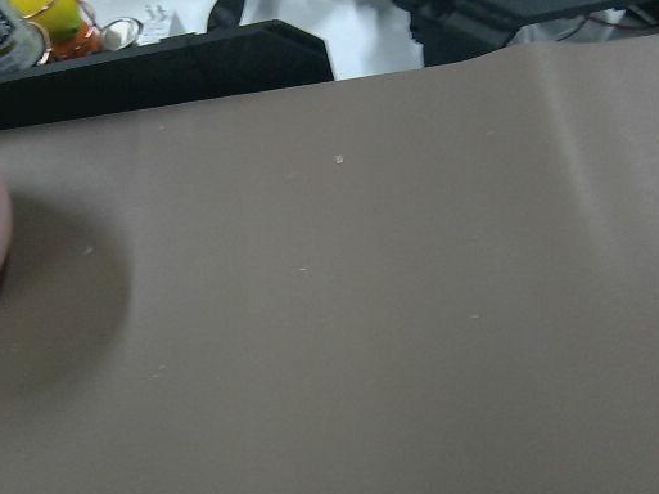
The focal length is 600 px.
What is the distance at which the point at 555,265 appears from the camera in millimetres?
406

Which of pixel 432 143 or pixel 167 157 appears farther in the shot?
pixel 167 157

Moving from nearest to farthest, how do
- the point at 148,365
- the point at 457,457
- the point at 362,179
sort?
1. the point at 457,457
2. the point at 148,365
3. the point at 362,179

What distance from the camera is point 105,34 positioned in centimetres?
64.7

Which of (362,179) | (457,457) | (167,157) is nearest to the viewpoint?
(457,457)

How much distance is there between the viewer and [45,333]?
452 millimetres

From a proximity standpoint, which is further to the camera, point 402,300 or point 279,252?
point 279,252

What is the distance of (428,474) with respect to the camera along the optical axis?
0.367 m

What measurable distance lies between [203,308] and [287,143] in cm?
14.8

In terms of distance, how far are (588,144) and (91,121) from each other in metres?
0.409

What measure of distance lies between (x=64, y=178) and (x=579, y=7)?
0.440 meters

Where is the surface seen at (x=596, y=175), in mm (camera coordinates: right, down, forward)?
(185, -49, 426)

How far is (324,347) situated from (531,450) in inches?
5.69

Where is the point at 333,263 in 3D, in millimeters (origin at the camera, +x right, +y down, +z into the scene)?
(3, 12, 434)

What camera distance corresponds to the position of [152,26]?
0.636m

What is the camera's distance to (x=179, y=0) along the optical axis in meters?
0.724

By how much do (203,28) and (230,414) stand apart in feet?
1.573

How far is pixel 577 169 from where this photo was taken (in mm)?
431

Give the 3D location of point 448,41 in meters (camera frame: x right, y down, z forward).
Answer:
(0.100, -0.172, 0.514)

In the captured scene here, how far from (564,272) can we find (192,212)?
0.909 ft

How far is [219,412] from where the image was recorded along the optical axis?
1.329ft

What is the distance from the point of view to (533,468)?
1.178ft

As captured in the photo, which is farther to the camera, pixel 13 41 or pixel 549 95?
pixel 13 41
